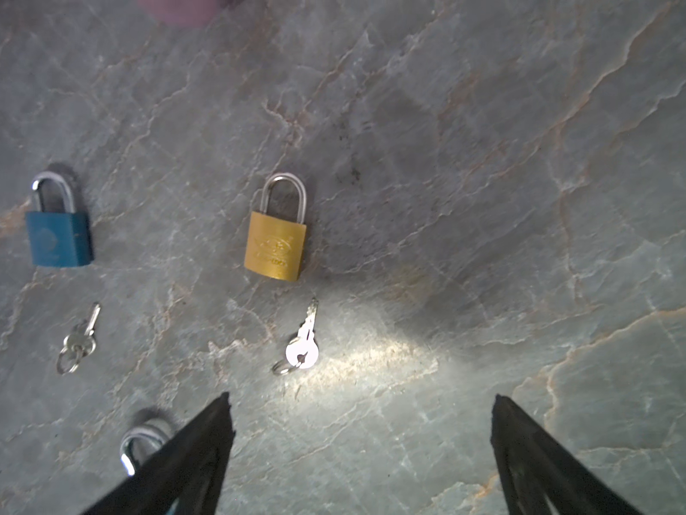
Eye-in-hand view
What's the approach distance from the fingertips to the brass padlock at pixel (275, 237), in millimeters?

about 49 millimeters

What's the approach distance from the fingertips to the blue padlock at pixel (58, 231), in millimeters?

about 64 millimeters

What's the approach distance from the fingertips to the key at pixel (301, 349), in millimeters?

about 44 millimeters

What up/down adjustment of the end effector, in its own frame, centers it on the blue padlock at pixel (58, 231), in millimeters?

33 millimeters up

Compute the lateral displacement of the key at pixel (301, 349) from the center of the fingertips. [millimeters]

28 millimeters left

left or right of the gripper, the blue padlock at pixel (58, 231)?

left

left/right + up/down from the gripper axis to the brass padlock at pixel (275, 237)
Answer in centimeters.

3.5 centimeters left, 3.7 centimeters up

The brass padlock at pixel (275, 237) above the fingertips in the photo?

yes

